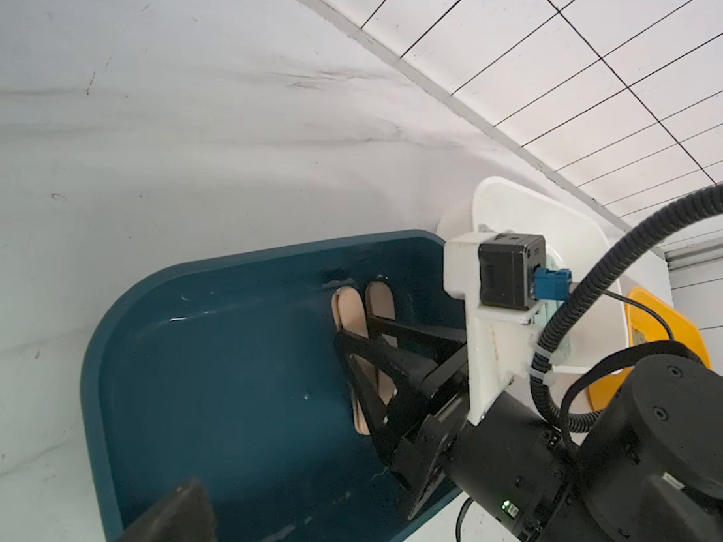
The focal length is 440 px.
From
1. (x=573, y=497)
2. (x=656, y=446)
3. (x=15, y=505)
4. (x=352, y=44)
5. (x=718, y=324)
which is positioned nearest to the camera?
(x=656, y=446)

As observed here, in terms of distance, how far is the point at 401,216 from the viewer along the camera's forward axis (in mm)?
397

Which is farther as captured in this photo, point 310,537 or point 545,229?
point 545,229

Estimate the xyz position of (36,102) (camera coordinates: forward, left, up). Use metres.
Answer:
(0.260, 0.175, 0.087)

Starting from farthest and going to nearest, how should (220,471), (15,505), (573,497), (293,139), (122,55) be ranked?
(293,139)
(122,55)
(220,471)
(15,505)
(573,497)

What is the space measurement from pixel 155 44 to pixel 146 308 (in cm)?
17.6

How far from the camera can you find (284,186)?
33.5cm

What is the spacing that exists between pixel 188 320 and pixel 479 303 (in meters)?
0.169

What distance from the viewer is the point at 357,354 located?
0.280m

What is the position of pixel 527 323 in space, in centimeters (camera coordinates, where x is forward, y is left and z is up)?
(21.4, -8.4, -2.5)

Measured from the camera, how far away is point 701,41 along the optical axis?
0.400 metres

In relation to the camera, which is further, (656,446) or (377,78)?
(377,78)

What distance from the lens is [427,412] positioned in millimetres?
242

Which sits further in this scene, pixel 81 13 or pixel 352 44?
pixel 352 44

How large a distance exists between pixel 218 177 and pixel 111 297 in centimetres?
9.7

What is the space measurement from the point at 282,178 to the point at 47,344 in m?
0.168

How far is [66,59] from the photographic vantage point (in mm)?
272

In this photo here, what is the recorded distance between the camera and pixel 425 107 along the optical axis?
0.450m

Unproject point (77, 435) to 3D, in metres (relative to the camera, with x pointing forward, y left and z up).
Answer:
(0.239, 0.137, -0.075)

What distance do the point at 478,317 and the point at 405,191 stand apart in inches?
8.36

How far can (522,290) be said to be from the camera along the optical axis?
0.202 metres

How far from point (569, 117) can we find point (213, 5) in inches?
16.32

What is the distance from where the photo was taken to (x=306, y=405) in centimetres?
30.2
